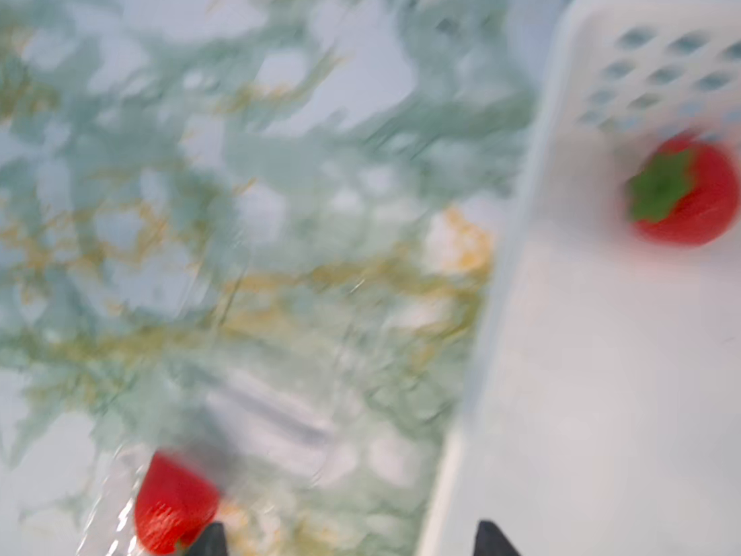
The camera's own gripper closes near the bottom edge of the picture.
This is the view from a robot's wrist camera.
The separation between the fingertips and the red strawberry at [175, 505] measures 15 cm.
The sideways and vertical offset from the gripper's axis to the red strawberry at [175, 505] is 8 cm to the left and 10 cm down.
